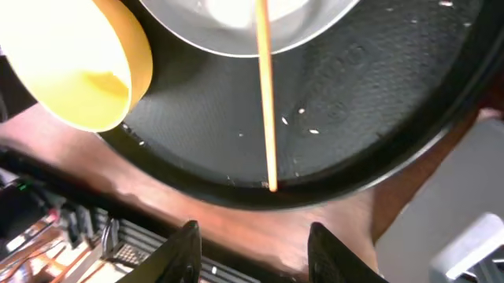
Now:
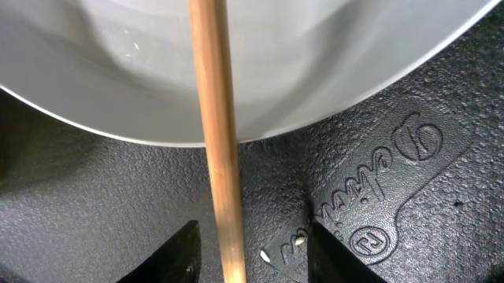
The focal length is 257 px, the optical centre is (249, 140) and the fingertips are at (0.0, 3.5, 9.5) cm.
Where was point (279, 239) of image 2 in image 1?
[292, 110]
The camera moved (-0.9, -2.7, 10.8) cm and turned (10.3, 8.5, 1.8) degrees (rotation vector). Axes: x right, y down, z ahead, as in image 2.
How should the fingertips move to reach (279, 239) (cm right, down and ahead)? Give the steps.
Same point in image 1: (292, 110)
Lens distortion: small
Corrected for the turn = (292, 110) rotated by (-10.3, -8.5, -1.8) degrees = (253, 156)
Parallax in y = 156 - 239 = -83 px
Pixels from centre = 156 - 140 = 16 px
Depth = (focal length * move down - pixels from centre * move ahead) / parallax = (257 * (-2.7) - 16 * 10.8) / (-83) = (-693.9 - 172.8) / (-83) = -866.7 / (-83) = 10.4 cm
Right of the camera = (x - centre x) * depth / focal length = (279 - 249) * 10.4 / 257 = 1.2 cm
Down from the camera = (y - centre y) * depth / focal length = (239 - 140) * 10.4 / 257 = 4.0 cm
Offset = (right, down, depth) - fingertips = (1.2, 4.0, 10.4) - (0.0, 3.5, 9.5) = (1.2, 0.5, 0.9) cm
Is that point where the fingertips would close? maybe
